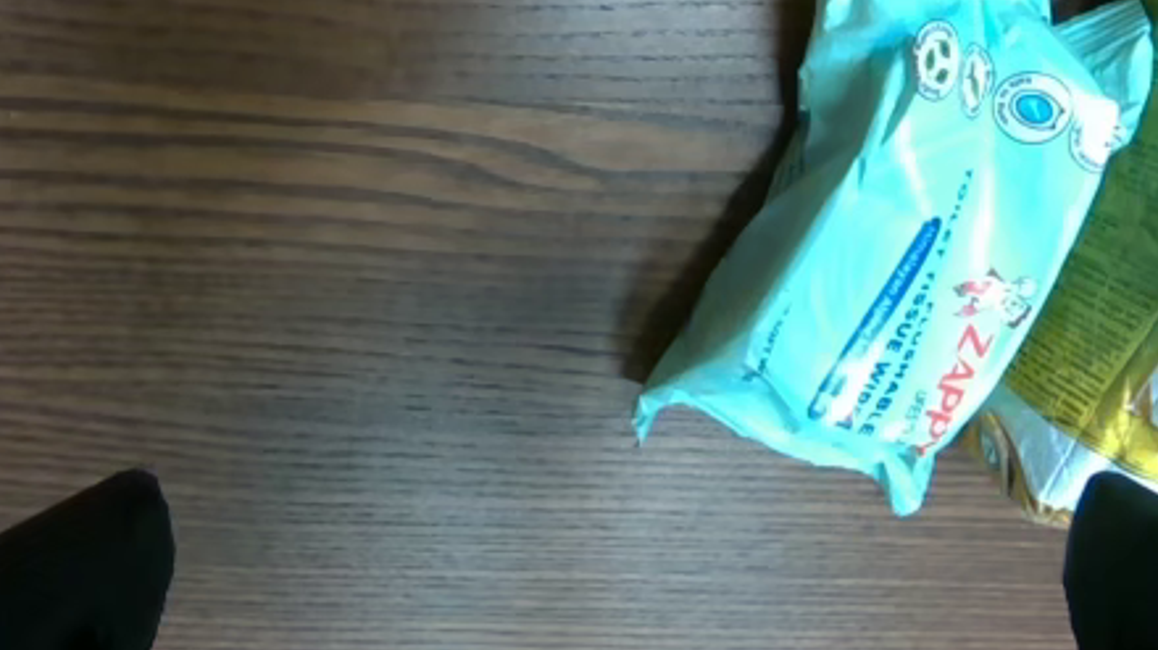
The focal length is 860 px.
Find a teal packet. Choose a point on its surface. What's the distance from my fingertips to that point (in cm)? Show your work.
Where the fingertips would meet: pixel (594, 520), depth ≈ 9.5 cm
Teal packet: pixel (972, 106), depth ≈ 15.9 cm
Ahead = object depth − fingertip depth = 15.9 − 9.5 = 6.4 cm
Right of the fingertips ≈ 7.0 cm
Down from the fingertips ≈ -5.5 cm
Distance = √(ahead² + right² + down²) = √(6.4² + 7.0² + (-5.5)²) = 11.0 cm
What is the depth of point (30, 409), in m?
0.20
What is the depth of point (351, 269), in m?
0.19
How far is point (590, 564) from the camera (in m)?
0.22
